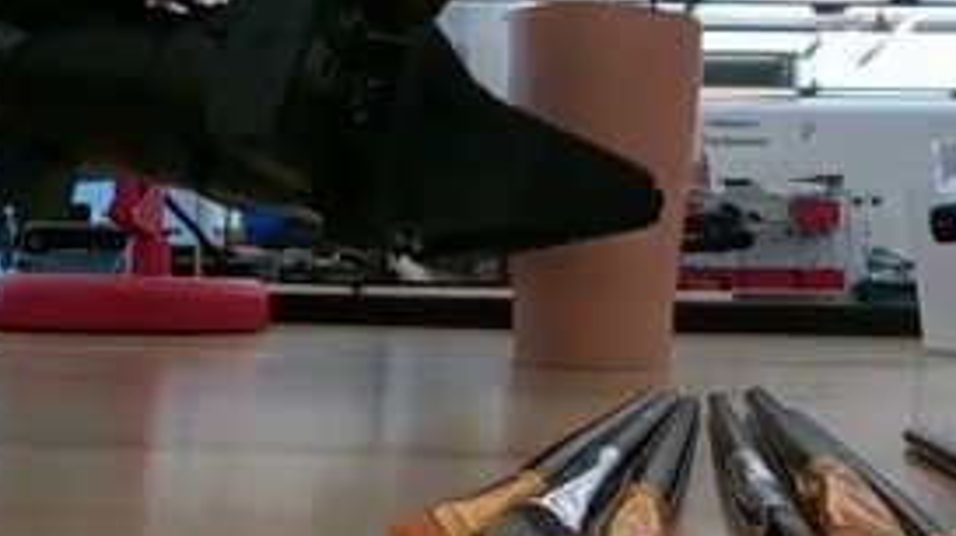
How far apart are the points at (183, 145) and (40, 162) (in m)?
0.069
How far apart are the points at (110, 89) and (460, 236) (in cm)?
11.5
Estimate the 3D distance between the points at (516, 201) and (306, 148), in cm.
6.5
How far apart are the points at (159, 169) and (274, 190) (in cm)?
7.3
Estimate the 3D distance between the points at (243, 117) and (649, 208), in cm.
13.3
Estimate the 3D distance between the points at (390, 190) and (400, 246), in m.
0.100
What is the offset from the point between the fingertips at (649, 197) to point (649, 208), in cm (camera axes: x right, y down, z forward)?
0.1, 0.4, 1.1
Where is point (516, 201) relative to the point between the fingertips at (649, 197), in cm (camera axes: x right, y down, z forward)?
-3.8, 0.0, -1.9
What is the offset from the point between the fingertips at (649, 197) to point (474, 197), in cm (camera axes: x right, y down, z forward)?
-5.0, -0.1, -2.1
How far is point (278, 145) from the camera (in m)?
0.263
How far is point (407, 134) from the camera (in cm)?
31.3
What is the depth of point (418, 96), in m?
0.315
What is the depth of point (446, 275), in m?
0.405
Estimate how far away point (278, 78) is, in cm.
26.5
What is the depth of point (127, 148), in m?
0.352
